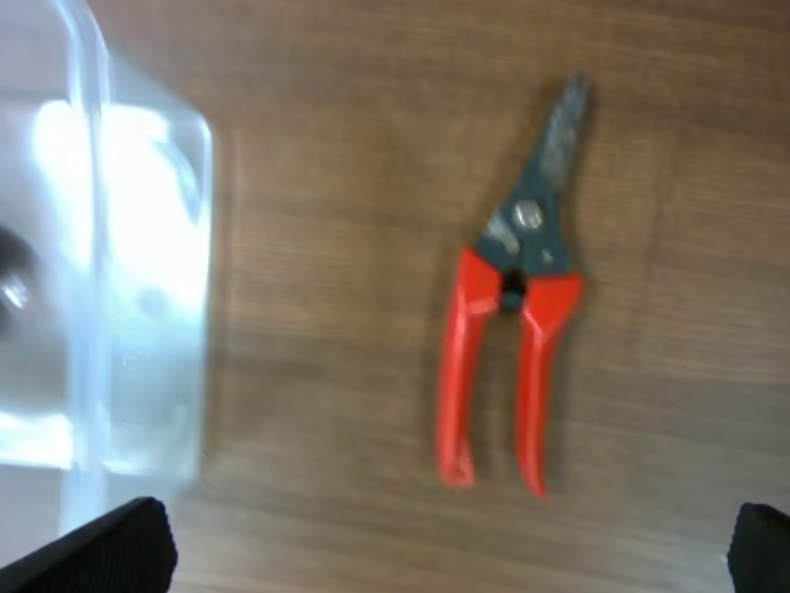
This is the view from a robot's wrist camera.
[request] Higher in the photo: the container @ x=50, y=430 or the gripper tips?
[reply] The container @ x=50, y=430 is higher in the photo.
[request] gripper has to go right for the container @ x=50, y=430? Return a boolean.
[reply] false
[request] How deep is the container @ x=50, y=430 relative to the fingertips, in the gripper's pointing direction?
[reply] Still 0.141 metres.
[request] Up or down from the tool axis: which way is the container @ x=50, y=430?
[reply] It's down in the gripper's frame.
